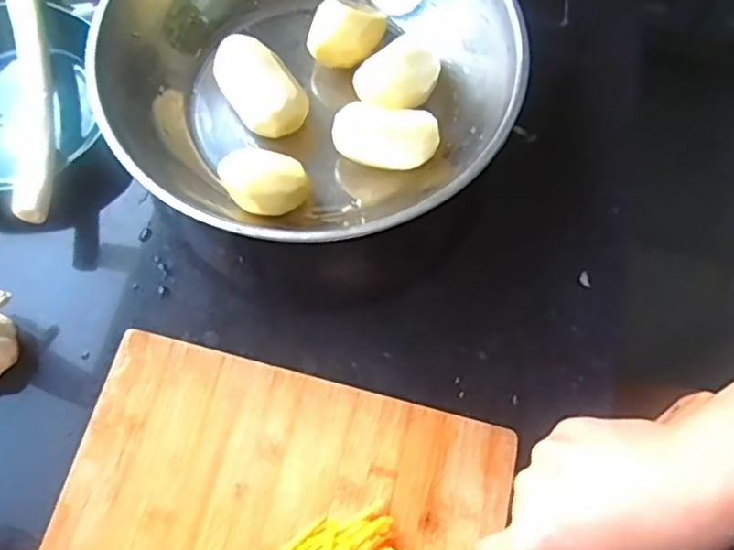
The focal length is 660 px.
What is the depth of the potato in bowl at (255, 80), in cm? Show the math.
Endpoints: (222, 40), (293, 133)
Physical size ≈ 9.2 cm
Size in the image = √((293 - 222)² + (133 - 40)²) = 117 px
Depth = focal length × physical size / size in the image = 660 × 9.2 / 117 = 51.9 cm
